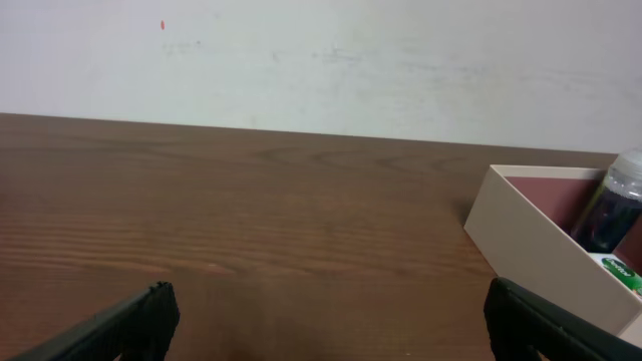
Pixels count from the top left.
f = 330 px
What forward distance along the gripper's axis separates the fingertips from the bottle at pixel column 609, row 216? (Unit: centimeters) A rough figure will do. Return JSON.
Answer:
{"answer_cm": 23}
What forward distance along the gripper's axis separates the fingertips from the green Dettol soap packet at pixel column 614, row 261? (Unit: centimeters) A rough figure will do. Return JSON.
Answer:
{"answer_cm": 20}
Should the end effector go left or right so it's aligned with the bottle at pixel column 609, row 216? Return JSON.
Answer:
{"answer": "right"}
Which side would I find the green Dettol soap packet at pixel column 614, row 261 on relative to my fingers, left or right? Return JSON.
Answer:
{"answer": "right"}
